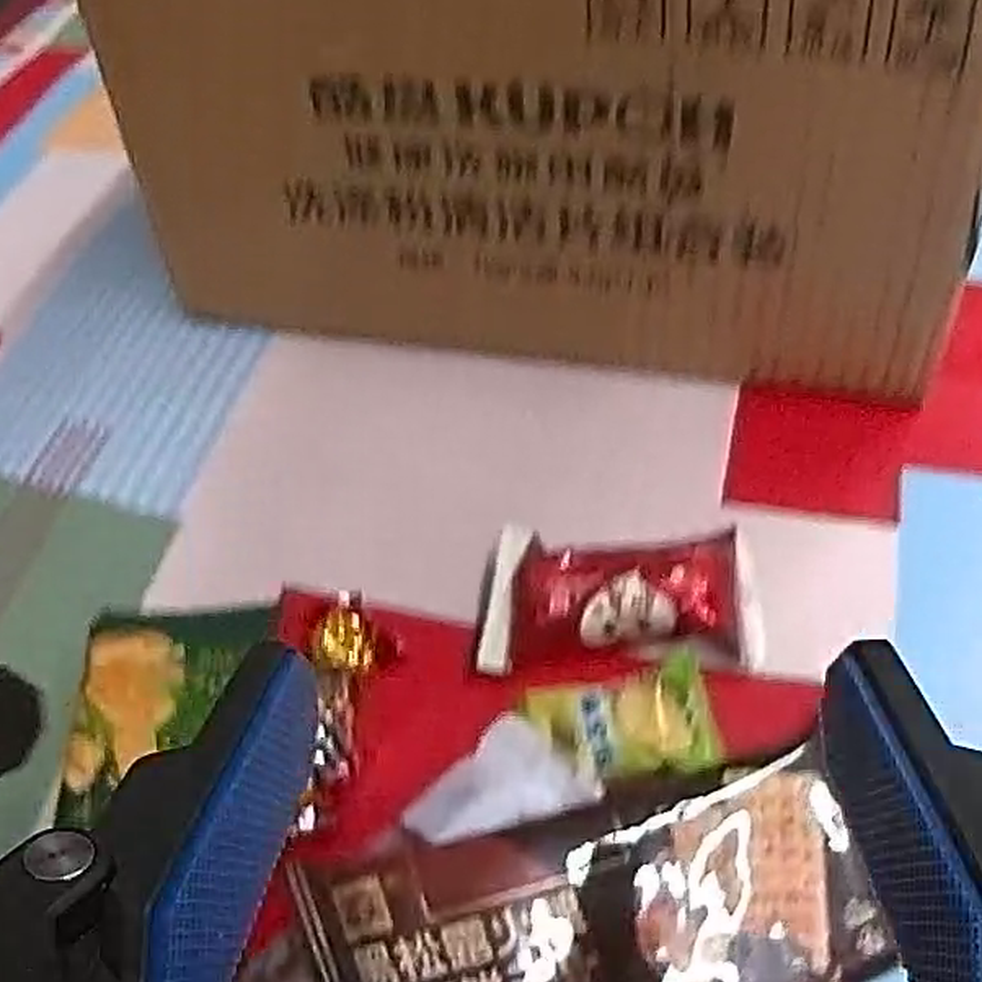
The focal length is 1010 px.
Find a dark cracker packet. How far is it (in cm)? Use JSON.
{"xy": [650, 922], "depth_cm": 16.6}
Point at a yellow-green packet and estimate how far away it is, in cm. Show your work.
Location: (640, 725)
Edge pixels: (559, 745), (709, 704)
Size in pixels = sqrt((709 - 559)**2 + (745 - 704)**2) = 156 px
Actual size ~ 3.3 cm
Depth = focal length * actual size / size in pixels = 1010 * 3.3 / 156 = 21.4 cm
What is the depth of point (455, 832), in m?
0.185
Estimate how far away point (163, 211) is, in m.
0.277
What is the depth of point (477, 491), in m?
0.266
